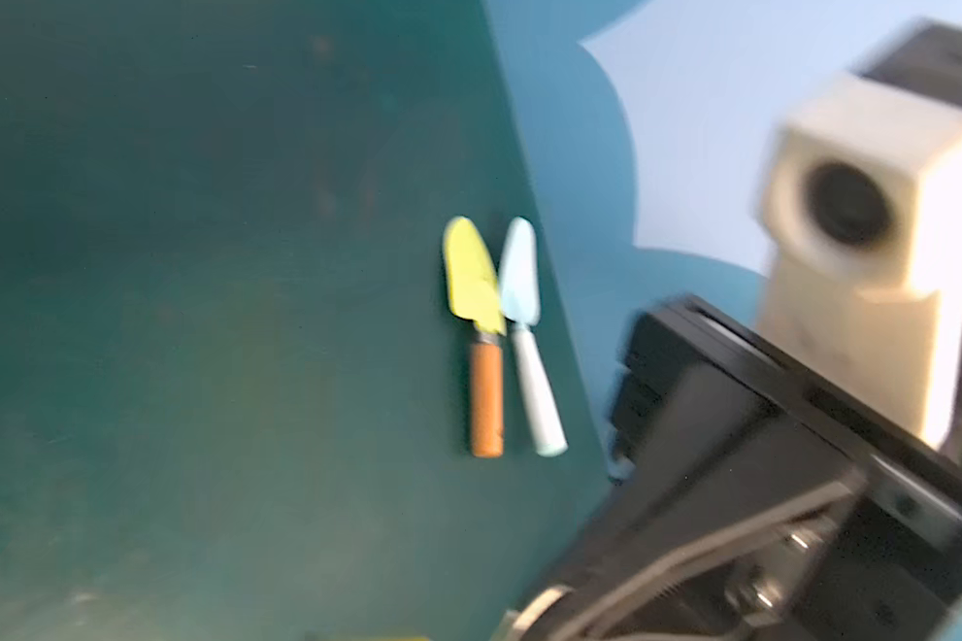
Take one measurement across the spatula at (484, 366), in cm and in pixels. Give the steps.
True span ~ 17.6 cm
Opposite edges: (463, 217), (498, 455)
Span in pixels = sqrt((498 - 463)**2 + (455 - 217)**2) = 241 px
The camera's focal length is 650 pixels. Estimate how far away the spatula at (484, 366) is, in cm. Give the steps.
Depth = focal length * true span / span in pixels = 650 * 17.6 / 241 = 47.5 cm
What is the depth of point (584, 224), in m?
0.698
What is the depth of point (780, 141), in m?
0.133
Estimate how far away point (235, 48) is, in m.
0.356
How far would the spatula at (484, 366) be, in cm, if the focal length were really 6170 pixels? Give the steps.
Depth = focal length * true span / span in pixels = 6170 * 17.6 / 241 = 450.6 cm
